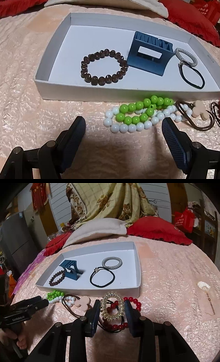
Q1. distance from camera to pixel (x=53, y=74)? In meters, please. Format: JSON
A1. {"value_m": 0.164}

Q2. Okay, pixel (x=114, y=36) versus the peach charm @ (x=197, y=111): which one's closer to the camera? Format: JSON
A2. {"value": "peach charm @ (x=197, y=111)"}

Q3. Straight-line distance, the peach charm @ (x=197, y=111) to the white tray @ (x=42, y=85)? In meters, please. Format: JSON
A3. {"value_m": 0.203}

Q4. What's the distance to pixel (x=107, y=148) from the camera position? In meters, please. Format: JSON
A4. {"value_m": 0.116}

